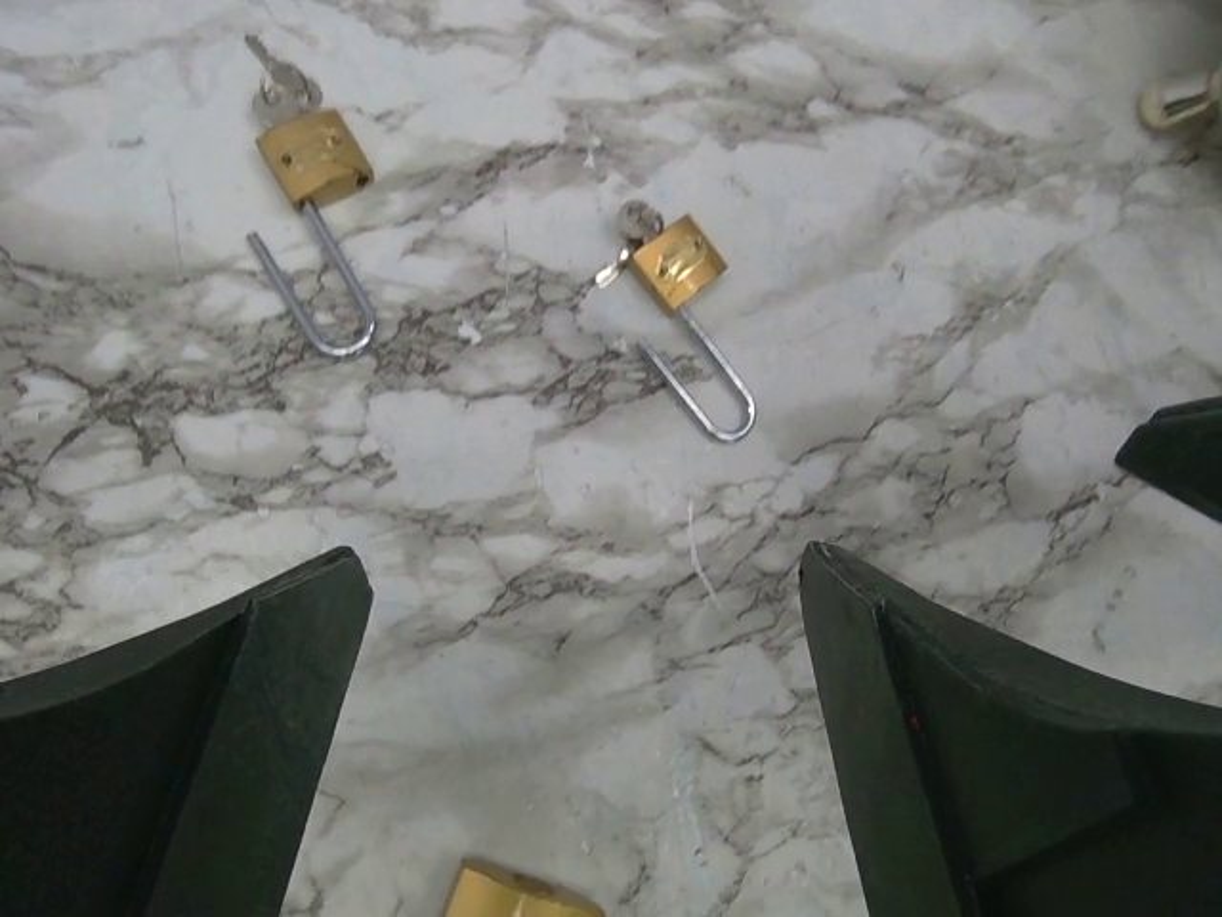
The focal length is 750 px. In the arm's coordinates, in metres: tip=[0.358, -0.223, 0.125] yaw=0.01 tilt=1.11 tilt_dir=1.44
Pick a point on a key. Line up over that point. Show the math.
Key: at (281, 81)
Going straight down, the gripper lands at: (510, 592)
Offset right in the picture: about -0.086 m
Offset up in the picture: about 0.178 m
Picture right, in the arm's axes = (cos(yaw), sin(yaw)) = (cos(0.01), sin(0.01)) = (1.000, 0.010)
Picture up, in the arm's axes = (-sin(yaw), cos(yaw)) = (-0.010, 1.000)
Move = offset right * picture right + offset up * picture up = -0.086 * (1.000, 0.010) + 0.178 * (-0.010, 1.000) = (-0.088, 0.177) m
Target = tip + move = (0.358, -0.223) + (-0.088, 0.177) = (0.270, -0.046) m
Length of the move = sqrt((-0.088)^2 + 0.177^2) = 0.198 m
Lined up before moving (within 0.02 m)? 0.198 >= 0.02, so no
